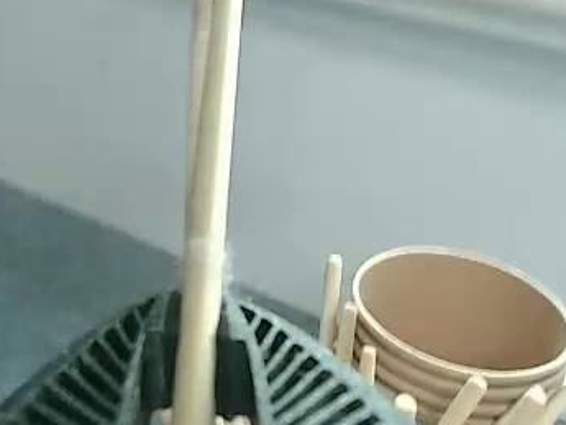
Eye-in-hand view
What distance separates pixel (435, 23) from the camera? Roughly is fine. About 48 centimeters.
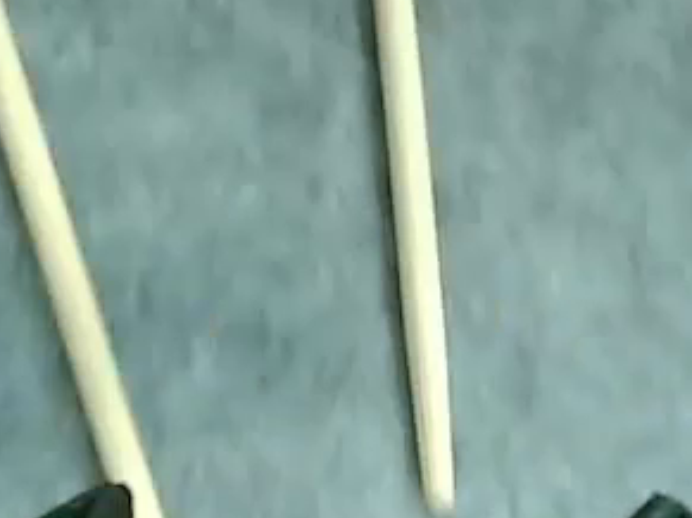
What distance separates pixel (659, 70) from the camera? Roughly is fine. About 24 centimeters.
